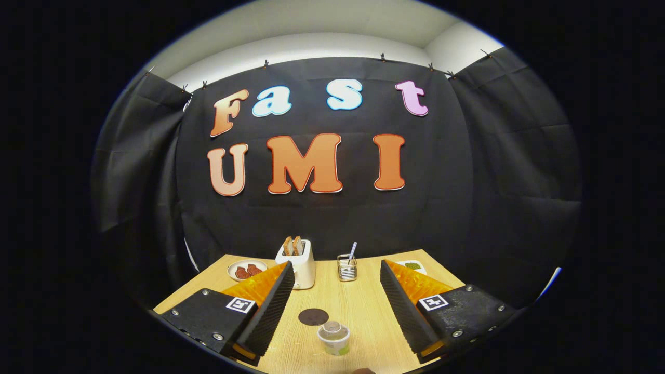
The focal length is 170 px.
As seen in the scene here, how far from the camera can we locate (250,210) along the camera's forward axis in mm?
779

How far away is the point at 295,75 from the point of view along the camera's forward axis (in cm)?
72.0

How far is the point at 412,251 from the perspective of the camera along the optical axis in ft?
2.57

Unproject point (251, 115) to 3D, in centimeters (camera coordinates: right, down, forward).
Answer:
(-46.3, -48.5, 73.7)

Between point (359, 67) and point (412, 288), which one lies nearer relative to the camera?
point (412, 288)

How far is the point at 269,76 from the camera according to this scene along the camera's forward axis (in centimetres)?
72.0

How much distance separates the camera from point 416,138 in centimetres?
74.1

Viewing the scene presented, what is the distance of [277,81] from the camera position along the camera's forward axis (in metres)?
0.72

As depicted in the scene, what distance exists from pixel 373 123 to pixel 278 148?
0.47 m

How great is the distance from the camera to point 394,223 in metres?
0.76

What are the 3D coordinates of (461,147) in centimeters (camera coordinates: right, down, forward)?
(69.7, -29.8, 74.4)

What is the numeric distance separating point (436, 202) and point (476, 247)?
47.9cm

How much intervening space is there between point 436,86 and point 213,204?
62.60 inches

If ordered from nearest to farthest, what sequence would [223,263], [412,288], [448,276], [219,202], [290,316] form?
[412,288], [290,316], [448,276], [223,263], [219,202]

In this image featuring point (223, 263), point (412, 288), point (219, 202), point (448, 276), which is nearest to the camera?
point (412, 288)

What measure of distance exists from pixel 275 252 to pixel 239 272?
25.4 centimetres

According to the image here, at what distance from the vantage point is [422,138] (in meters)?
0.74

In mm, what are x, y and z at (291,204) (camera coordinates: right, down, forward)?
(-210, 55, 759)

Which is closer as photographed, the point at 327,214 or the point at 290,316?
the point at 290,316

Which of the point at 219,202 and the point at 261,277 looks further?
the point at 219,202

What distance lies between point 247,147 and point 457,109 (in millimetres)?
1251

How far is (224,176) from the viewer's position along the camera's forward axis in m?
0.77

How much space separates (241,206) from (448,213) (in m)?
1.08
